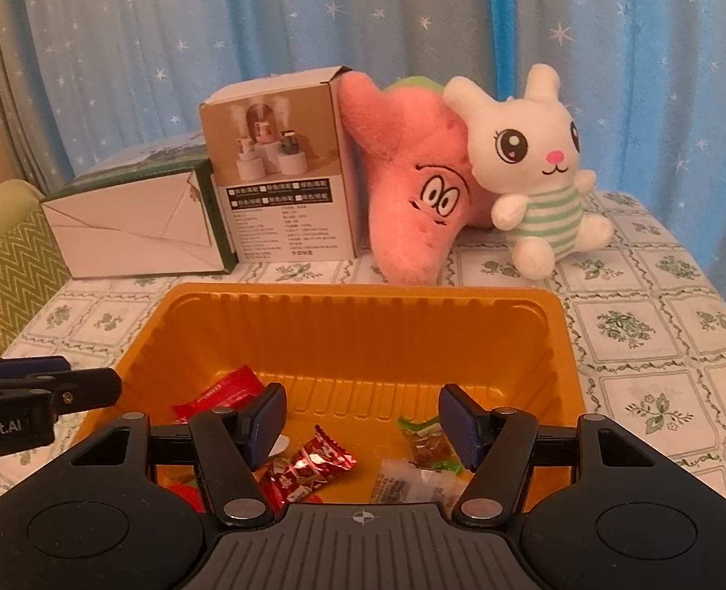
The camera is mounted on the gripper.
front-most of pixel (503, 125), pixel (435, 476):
pixel (435, 476)
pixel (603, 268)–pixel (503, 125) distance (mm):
174
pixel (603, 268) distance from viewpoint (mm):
353
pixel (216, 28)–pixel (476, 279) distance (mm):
643
